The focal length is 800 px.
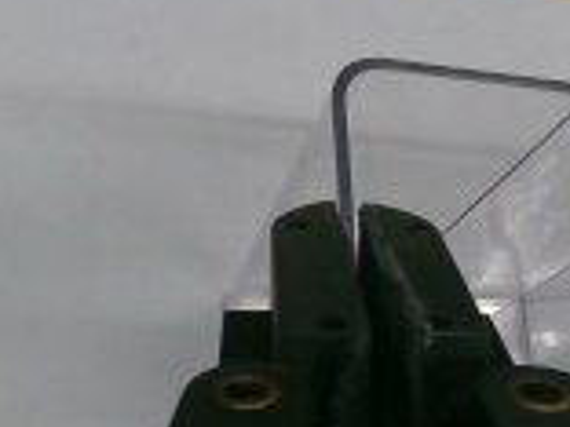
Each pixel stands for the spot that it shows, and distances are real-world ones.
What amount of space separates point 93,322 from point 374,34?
12.7 centimetres

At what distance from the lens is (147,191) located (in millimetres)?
217

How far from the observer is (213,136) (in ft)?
0.750

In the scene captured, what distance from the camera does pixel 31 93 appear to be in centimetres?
22.1

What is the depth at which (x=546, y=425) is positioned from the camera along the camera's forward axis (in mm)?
70

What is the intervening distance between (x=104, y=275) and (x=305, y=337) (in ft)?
0.426

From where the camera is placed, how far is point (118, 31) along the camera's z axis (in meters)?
0.236

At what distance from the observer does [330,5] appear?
10.10 inches

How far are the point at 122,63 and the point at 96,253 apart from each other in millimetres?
59

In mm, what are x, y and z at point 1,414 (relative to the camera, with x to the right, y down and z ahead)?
(-67, 48, 186)

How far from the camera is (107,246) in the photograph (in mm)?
209

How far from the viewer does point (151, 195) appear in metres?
0.217

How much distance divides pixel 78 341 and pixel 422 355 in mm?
133

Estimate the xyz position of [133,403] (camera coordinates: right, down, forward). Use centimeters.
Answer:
(-3.7, 4.7, 19.3)

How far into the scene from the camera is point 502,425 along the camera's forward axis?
2.78 inches

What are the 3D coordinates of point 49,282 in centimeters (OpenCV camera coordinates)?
(-6.0, 1.8, 20.1)
